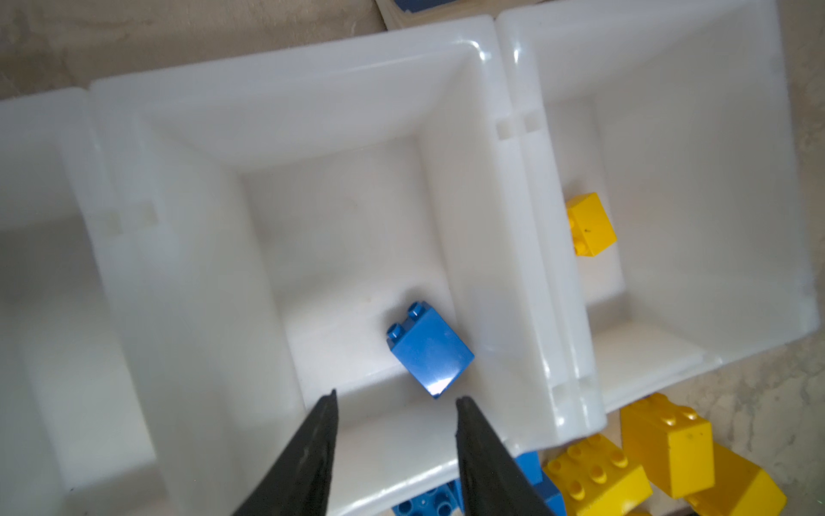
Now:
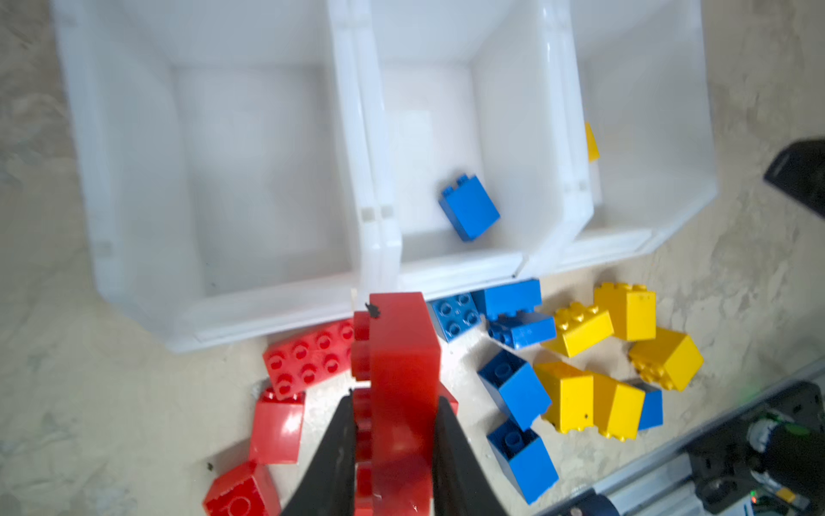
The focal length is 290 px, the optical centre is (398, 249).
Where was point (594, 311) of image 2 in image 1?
[622, 465]
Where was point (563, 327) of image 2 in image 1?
[578, 496]
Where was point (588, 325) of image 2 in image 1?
[614, 488]
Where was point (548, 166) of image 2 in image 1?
[527, 343]
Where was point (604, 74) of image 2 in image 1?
[617, 110]
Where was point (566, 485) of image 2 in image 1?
out of view
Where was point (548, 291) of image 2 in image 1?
hidden
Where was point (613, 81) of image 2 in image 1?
[631, 123]
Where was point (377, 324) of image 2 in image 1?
moved
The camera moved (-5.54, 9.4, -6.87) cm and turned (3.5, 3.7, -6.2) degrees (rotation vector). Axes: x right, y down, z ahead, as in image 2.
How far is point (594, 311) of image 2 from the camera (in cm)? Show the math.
Same point in image 1: (622, 465)
Lens distortion: small, but non-square pixels can throw off triangulation
Depth ~ 23.8 cm
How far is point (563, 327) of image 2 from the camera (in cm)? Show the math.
Same point in image 1: (578, 496)
Lens distortion: small, but non-square pixels can throw off triangulation
Depth ~ 23.1 cm
